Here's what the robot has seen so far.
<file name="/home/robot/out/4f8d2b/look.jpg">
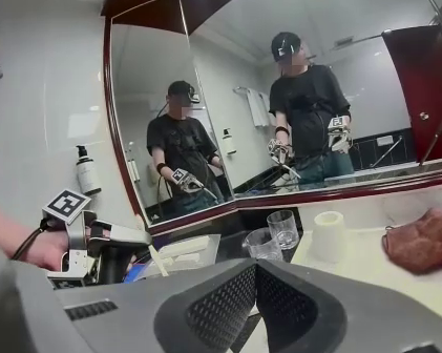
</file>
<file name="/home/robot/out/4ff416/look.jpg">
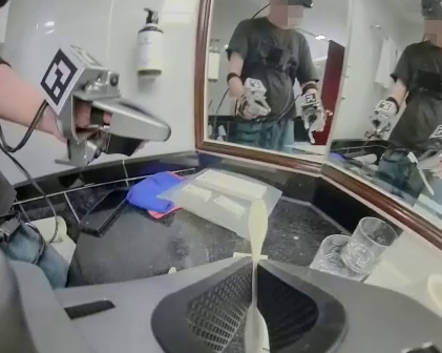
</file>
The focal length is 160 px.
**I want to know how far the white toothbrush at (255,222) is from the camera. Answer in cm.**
11.3 centimetres.

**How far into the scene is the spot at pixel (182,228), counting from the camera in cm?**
Somewhere near 35.5 centimetres.

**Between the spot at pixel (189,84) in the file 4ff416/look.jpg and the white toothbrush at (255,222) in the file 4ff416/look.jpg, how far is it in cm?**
Estimated: 45.2 centimetres.

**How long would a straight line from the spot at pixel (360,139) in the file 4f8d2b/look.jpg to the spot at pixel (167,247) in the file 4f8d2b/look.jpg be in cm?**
I'd say 256.6 centimetres.

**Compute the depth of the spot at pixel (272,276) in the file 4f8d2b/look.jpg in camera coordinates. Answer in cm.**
About 8.2 centimetres from the camera.

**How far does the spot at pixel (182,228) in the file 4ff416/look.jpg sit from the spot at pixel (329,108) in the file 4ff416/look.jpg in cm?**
They're about 43.8 centimetres apart.

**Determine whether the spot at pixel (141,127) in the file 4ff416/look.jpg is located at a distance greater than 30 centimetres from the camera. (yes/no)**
No.

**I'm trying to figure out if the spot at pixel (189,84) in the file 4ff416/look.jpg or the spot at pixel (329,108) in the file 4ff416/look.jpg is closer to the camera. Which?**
The spot at pixel (329,108) in the file 4ff416/look.jpg sits closer.

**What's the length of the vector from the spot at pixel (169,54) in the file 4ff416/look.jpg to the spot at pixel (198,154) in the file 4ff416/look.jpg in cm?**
Around 30.8 centimetres.

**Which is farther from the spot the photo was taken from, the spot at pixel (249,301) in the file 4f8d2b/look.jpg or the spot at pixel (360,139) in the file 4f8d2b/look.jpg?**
The more distant is the spot at pixel (360,139) in the file 4f8d2b/look.jpg.

